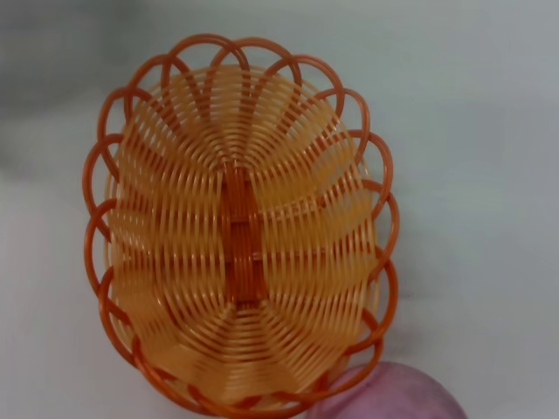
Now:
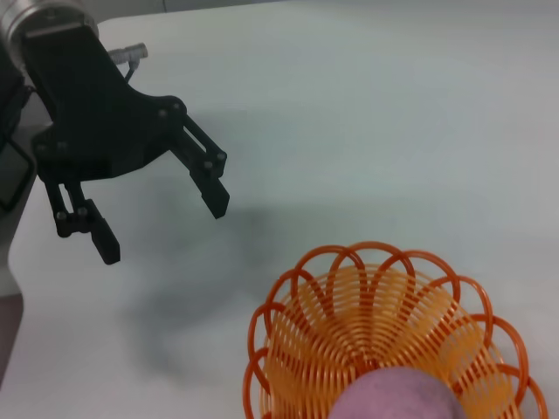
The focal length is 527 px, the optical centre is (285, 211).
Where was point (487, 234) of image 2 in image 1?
[390, 63]
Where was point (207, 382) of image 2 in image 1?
[56, 170]
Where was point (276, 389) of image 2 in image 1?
[128, 179]
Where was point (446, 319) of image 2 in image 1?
[325, 134]
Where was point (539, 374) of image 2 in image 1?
[404, 201]
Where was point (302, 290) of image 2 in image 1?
[175, 82]
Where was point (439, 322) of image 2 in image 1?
[317, 137]
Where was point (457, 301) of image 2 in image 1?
[338, 116]
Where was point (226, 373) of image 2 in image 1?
[80, 163]
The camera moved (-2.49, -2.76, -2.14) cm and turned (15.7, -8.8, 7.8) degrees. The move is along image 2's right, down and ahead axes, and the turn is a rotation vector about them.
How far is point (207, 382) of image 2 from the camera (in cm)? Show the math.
Match in image 1: (56, 170)
Lens distortion: small
Corrected for the turn = (56, 170) rotated by (-15.7, 8.8, -7.8) degrees = (149, 339)
Disparity in x = 149 - 207 = -58 px
Pixels from centre = 149 - 285 = -136 px
Depth = (focal length · move right - pixels from centre · move ahead) / disparity = (527 · (-2.49) - (-136) · (-2.14)) / (-58) = (-1312.23 - 291.04) / (-58) = -1603.27 / (-58) = 27.6 cm
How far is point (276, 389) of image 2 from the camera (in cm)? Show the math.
Match in image 1: (128, 179)
Lens distortion: small
Corrected for the turn = (128, 179) rotated by (-15.7, 8.8, -7.8) degrees = (217, 340)
Disparity in x = 217 - 276 = -59 px
Pixels from centre = 217 - 285 = -68 px
Depth = (focal length · move right - pixels from centre · move ahead) / disparity = (527 · (-2.49) - (-68) · (-2.14)) / (-59) = (-1312.23 - 145.52) / (-59) = -1457.75 / (-59) = 24.7 cm
